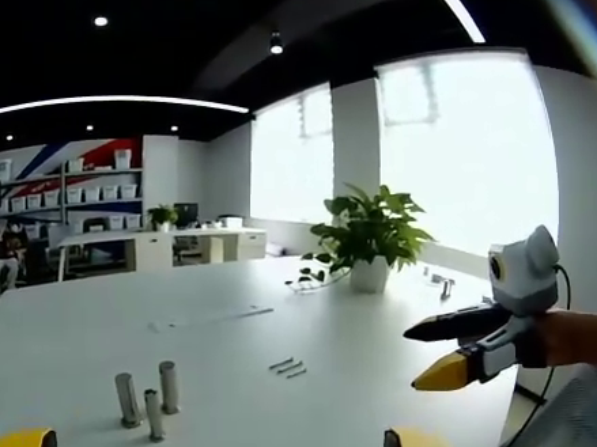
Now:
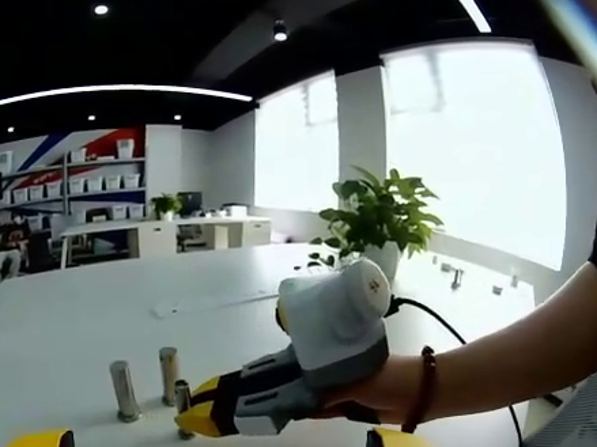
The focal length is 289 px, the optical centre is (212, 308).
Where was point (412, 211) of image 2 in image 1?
[401, 226]
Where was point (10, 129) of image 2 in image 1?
[9, 137]
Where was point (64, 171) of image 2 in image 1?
[62, 181]
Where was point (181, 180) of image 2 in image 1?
[177, 190]
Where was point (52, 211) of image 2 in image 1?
[49, 220]
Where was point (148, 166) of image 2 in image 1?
[145, 176]
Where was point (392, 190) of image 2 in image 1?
[382, 206]
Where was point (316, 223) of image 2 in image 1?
[309, 236]
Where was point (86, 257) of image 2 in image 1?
[83, 267]
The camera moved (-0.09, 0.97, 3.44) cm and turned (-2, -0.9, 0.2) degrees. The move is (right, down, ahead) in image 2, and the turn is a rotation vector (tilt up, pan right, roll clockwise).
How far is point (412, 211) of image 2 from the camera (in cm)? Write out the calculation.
Match in image 1: (401, 226)
Lens distortion: too large to triangulate
Estimated depth ≈ 69.8 cm
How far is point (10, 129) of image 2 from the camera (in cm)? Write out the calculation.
Match in image 1: (9, 137)
Lens distortion: too large to triangulate
Estimated depth ≈ 341.9 cm
